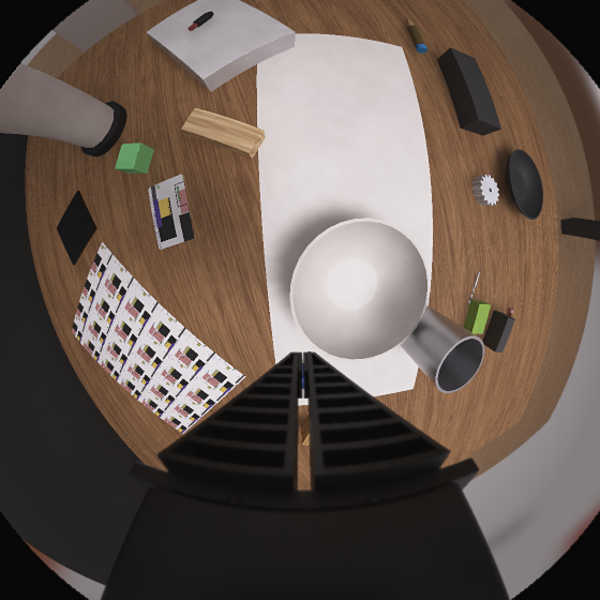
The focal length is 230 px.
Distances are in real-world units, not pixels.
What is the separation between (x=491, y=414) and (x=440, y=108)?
0.672 meters

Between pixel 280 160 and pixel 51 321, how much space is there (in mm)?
534

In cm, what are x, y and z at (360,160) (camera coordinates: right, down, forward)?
(7.2, -16.7, 23.1)

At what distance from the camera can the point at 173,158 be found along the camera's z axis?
217mm

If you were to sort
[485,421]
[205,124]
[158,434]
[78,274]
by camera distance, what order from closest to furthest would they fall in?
1. [205,124]
2. [78,274]
3. [158,434]
4. [485,421]

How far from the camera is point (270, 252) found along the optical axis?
0.851 ft

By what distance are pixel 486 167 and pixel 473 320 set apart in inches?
9.76

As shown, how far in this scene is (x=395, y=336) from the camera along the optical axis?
252mm

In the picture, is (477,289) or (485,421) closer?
(477,289)

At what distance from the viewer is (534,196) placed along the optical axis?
0.738 ft

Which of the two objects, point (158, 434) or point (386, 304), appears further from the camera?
point (158, 434)

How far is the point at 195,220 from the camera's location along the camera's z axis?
0.799 ft

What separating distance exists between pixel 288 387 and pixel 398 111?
0.337 meters

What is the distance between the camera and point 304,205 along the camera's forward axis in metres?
0.245

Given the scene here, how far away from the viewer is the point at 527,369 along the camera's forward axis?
36.0 cm

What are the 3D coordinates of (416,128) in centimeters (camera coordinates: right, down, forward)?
(15.5, -23.0, 21.6)

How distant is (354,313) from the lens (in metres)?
0.281
